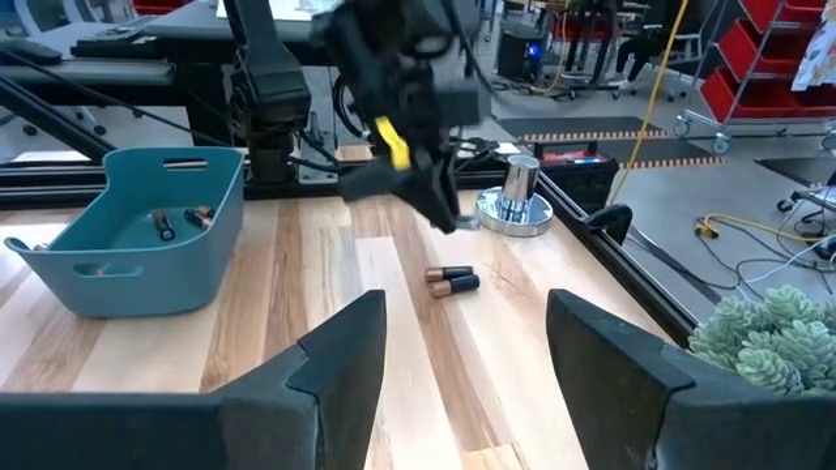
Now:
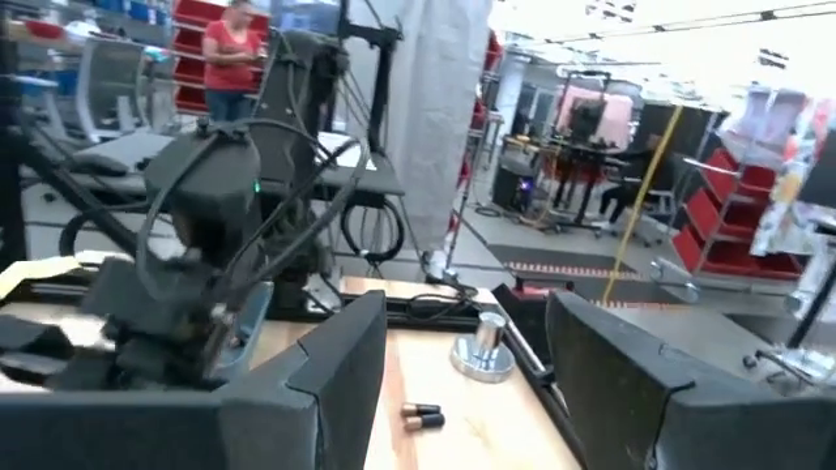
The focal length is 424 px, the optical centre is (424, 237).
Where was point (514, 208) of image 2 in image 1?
[522, 78]
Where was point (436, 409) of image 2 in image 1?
[468, 270]
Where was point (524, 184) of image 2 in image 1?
[532, 49]
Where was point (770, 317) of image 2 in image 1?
[807, 159]
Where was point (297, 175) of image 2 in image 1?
moved
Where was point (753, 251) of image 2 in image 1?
[794, 86]
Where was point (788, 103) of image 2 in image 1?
out of view
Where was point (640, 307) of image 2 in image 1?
[666, 165]
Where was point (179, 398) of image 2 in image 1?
on the gripper
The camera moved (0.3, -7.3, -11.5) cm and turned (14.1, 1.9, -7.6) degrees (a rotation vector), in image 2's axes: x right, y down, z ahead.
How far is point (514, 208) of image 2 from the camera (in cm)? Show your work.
Match in image 1: (522, 78)
Lens distortion: small
With the camera's turn undone = (522, 78) rotated by (-14.1, -1.9, 7.6) degrees = (515, 202)
Shift in y = 202 − 208 = -6 px, too small to triangulate
Depth ≈ 505.3 cm
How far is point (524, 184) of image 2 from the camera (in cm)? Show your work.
Match in image 1: (532, 49)
Lens distortion: small
With the camera's turn undone = (532, 49) rotated by (-14.1, -1.9, 7.6) degrees = (526, 178)
Shift in y = 178 − 184 = -6 px, too small to triangulate
Depth ≈ 498.1 cm
